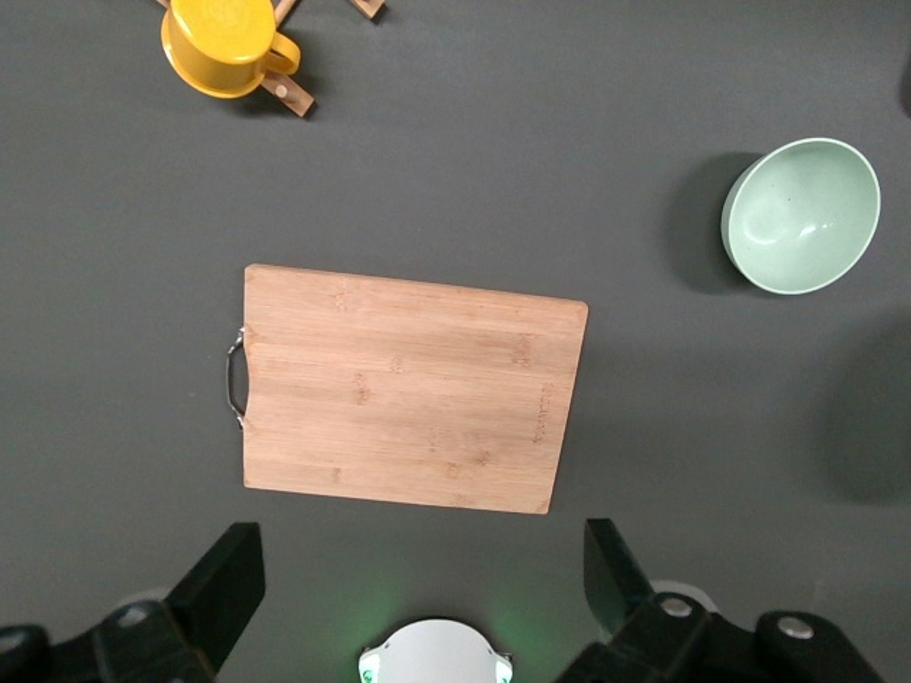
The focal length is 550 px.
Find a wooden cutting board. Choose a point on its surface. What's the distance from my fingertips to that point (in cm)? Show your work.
Where the fingertips would meet: pixel (425, 556), depth ≈ 16.4 cm
Wooden cutting board: pixel (403, 392), depth ≈ 56.1 cm
Ahead = object depth − fingertip depth = 56.1 − 16.4 = 39.7 cm
Right of the fingertips ≈ -4.7 cm
Down from the fingertips ≈ -1.7 cm
Distance = √(ahead² + right² + down²) = √(39.7² + (-4.7)² + (-1.7)²) = 40.0 cm
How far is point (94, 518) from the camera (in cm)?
60.1
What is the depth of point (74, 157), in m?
0.49
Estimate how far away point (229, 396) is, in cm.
56.3
